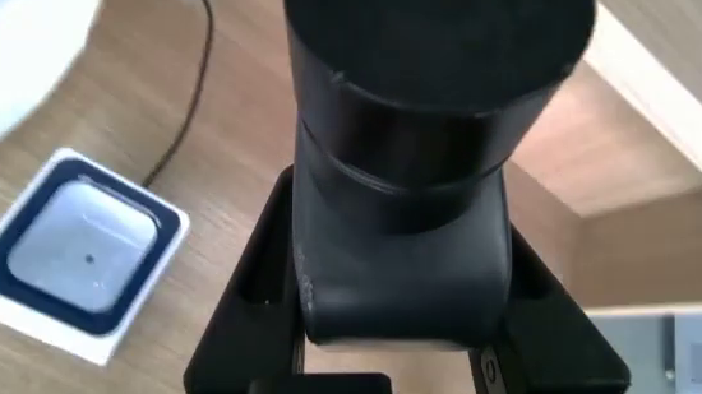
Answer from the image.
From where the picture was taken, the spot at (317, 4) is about forty-five millimetres away.
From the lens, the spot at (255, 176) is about three hundred eighty-three millimetres away.
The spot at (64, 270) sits two hundred forty-five millimetres from the camera.
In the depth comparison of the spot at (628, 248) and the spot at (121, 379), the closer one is the spot at (121, 379).
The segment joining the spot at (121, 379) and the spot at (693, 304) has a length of five hundred eighteen millimetres.
